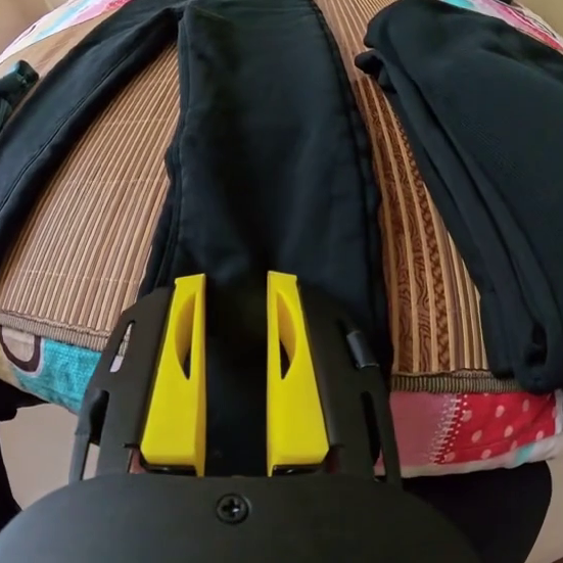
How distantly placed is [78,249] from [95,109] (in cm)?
18.0

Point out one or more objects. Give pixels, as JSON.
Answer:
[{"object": "separate black garment", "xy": [559, 186]}]

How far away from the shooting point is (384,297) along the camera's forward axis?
0.513 ft

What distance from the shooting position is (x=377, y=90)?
0.825 ft

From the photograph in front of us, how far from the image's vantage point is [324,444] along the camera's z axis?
6.3 centimetres

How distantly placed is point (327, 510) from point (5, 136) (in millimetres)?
434

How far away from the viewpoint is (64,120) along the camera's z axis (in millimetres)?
210

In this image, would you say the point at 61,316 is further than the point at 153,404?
Yes

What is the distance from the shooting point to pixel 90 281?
171mm

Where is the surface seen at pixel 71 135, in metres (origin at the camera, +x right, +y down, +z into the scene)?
(-0.205, -0.152, 0.213)

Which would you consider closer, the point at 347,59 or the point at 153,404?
the point at 153,404

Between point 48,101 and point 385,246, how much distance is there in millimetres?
408

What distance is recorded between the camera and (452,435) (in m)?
0.149

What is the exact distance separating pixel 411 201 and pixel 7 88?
59.9 centimetres

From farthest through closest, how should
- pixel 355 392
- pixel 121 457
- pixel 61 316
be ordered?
pixel 61 316, pixel 355 392, pixel 121 457

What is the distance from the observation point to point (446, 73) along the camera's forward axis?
0.469 ft

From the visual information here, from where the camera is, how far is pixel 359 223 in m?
0.166

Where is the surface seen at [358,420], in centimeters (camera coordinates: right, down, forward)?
(2.1, 3.6, 6.9)
